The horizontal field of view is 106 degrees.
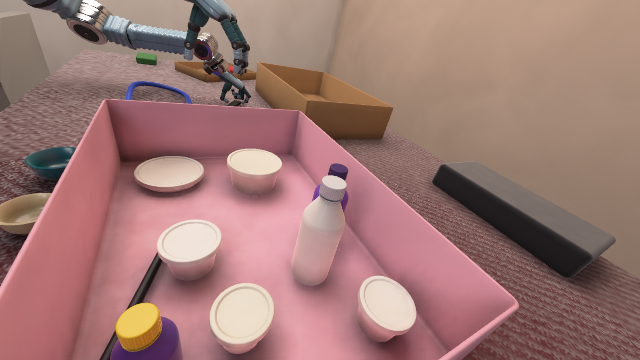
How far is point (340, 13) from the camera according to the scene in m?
2.00

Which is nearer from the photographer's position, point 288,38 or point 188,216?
point 188,216

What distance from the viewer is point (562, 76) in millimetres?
898

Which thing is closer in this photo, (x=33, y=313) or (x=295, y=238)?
(x=33, y=313)

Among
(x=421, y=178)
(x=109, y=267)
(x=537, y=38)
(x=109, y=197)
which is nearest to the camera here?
(x=109, y=267)

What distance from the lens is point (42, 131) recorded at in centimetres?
52.6

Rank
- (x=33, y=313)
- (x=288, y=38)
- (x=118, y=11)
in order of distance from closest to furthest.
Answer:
(x=33, y=313)
(x=118, y=11)
(x=288, y=38)

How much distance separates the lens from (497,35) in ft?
3.49

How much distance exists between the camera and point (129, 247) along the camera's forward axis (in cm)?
33.3

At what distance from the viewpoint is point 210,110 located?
51.2 centimetres

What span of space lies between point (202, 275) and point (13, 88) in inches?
48.05

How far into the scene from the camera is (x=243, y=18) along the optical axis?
1717 millimetres

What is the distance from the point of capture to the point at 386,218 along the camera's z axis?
0.38 meters

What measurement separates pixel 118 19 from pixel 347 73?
5.110ft

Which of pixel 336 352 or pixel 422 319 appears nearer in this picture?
pixel 336 352

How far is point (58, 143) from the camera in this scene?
1.648 feet

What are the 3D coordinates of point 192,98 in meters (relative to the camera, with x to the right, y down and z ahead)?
(-0.472, -0.302, 0.898)

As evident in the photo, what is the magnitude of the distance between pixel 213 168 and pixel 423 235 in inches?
17.38

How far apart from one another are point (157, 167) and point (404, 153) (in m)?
0.75

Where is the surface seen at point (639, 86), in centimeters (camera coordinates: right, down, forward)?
(99.1, -29.0, 75.2)

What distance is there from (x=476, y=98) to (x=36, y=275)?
1448 millimetres

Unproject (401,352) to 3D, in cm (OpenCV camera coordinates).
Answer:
(9.8, 20.8, 29.3)

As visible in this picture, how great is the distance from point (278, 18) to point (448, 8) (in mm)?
1175
